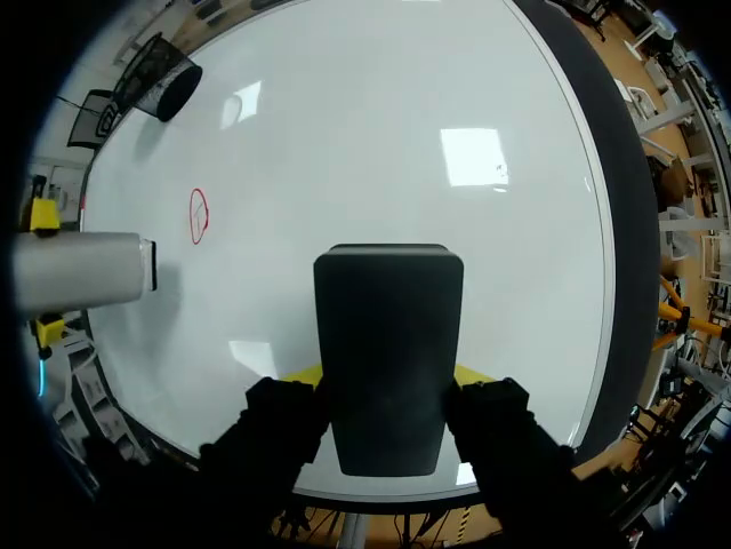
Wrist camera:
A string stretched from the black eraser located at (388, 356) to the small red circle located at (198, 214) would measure 0.193 m.
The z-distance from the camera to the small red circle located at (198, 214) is 0.156 m.
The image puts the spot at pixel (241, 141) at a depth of 0.147 m.
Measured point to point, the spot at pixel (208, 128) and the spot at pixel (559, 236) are 0.307 m apart.
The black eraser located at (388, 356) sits 0.077 m from the camera.
